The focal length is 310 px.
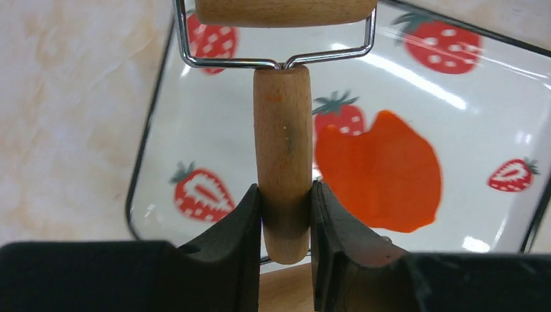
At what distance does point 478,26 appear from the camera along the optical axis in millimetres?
256

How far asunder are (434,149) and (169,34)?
25.5cm

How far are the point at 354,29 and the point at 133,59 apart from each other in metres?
0.193

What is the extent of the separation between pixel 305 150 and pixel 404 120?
0.182 metres

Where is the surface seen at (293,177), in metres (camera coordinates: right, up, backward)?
(0.007, -0.008, -0.123)

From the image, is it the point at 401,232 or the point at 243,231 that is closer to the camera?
the point at 243,231

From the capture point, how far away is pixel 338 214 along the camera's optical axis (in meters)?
0.107

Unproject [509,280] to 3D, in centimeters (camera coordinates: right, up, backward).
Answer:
(2.5, -1.3, -3.1)

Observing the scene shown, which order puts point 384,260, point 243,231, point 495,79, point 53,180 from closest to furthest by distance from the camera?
point 384,260, point 243,231, point 495,79, point 53,180

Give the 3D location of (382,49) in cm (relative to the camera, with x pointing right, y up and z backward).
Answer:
(9.3, 9.1, -26.1)

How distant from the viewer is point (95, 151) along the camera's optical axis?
288 millimetres

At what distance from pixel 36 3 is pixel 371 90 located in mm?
298

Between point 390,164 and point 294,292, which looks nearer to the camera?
point 294,292

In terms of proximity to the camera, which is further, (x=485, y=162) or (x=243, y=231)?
(x=485, y=162)

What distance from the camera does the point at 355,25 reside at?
259mm

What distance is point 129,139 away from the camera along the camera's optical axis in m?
0.285

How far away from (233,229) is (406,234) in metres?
0.239

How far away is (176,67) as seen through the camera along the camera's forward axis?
0.274 meters

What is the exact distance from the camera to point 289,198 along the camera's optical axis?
12.7 cm

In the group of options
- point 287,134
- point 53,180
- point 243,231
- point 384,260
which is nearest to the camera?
point 384,260

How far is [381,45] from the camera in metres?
0.261

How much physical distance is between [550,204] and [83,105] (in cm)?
43.9

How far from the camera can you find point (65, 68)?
10.97 inches
